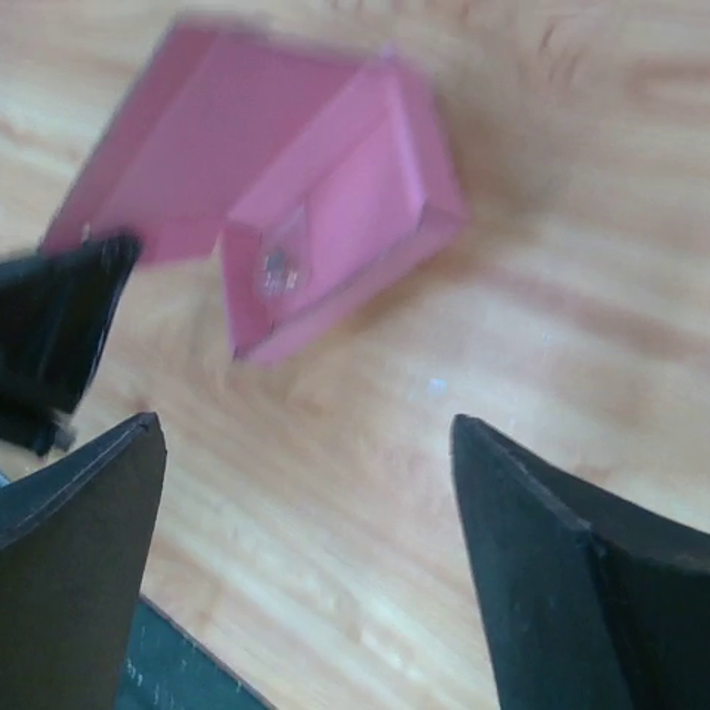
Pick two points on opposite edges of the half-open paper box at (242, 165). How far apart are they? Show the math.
Actual size: about 12.1 cm
Edge pixels: (126, 100), (419, 263)
Apparent size = sqrt((419 - 126)^2 + (263 - 100)^2) = 335 px
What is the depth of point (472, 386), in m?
0.291
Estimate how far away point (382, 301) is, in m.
0.313
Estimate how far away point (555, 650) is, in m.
0.084
